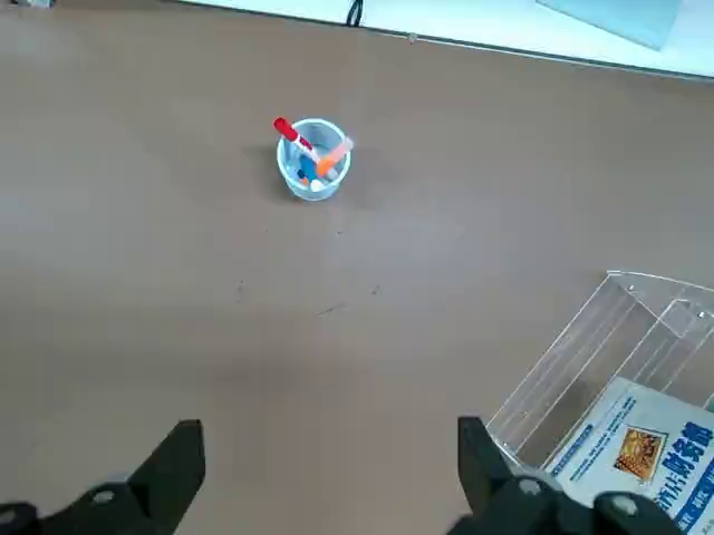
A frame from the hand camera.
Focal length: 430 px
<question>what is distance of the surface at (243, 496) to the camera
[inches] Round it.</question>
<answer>Estimated at 24 in.</answer>
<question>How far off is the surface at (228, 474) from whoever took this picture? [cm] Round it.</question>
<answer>62 cm from the camera.</answer>
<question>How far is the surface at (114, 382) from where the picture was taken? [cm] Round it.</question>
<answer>I'd estimate 60 cm.</answer>
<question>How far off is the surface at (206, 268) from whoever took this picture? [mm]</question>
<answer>Close to 616 mm.</answer>
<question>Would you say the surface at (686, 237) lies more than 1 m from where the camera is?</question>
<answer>no</answer>
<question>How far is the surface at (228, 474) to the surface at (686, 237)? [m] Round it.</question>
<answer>They're about 0.79 m apart.</answer>
